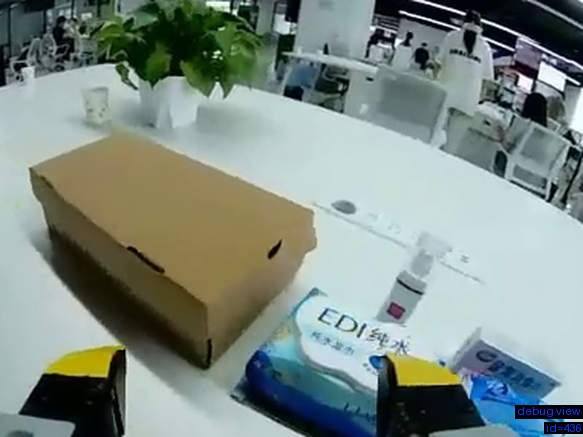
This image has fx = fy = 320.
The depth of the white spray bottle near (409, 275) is 254 millimetres.
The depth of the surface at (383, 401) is 92 millimetres.
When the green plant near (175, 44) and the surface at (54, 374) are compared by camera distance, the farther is the green plant near (175, 44).
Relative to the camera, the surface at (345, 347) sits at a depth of 211 millimetres.
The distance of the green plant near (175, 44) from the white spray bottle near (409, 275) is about 583 millimetres.
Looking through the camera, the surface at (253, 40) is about 637 millimetres away.
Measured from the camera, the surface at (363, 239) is 449 millimetres away.
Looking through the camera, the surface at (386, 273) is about 394 millimetres away.
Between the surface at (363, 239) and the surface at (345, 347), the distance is 253 millimetres.
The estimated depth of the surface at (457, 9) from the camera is 4513 millimetres.
